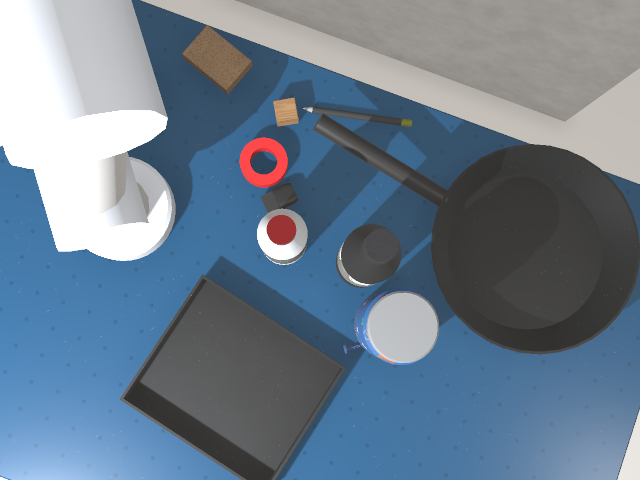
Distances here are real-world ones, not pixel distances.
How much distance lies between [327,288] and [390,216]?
0.114 m

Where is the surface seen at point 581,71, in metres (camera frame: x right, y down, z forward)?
(0.510, -0.328, 1.494)

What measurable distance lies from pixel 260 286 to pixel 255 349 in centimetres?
7.4

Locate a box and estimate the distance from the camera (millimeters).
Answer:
(217, 59), 908 millimeters

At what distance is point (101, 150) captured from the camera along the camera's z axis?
45.9 centimetres

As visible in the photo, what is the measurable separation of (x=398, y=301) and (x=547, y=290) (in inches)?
9.46

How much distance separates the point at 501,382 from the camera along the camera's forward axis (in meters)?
0.901

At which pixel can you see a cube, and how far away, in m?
[286, 111], 0.899 m

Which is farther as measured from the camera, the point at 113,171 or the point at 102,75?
the point at 113,171

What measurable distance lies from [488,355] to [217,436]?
0.330 meters

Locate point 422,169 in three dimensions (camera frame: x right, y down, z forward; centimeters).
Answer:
(12.3, -8.5, 92.3)

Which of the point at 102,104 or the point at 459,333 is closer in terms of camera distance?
the point at 102,104

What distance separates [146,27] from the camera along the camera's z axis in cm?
93.0

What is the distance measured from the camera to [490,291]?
907 millimetres

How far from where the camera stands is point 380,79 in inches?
70.14

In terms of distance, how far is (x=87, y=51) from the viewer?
39.8cm

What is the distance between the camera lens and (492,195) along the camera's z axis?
3.012 feet

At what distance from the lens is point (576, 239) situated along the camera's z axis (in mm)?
916

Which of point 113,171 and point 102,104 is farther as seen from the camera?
point 113,171
